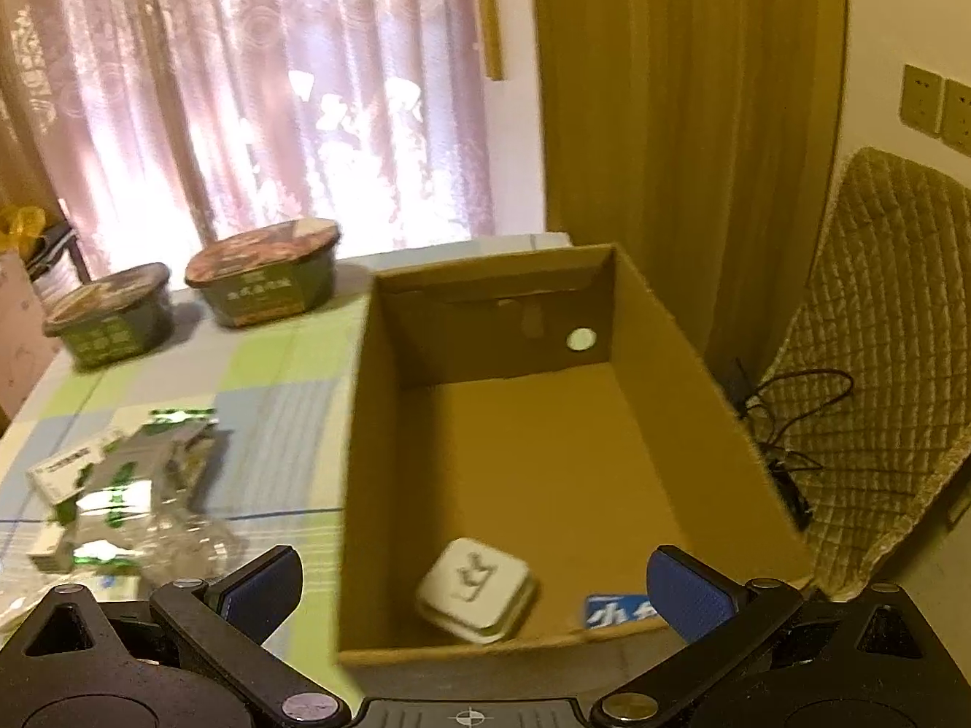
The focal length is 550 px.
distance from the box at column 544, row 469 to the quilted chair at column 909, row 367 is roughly 522 millimeters
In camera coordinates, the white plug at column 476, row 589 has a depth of 327 millimeters.
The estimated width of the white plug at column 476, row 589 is 69 millimeters.
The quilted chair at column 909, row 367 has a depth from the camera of 529 millimeters.
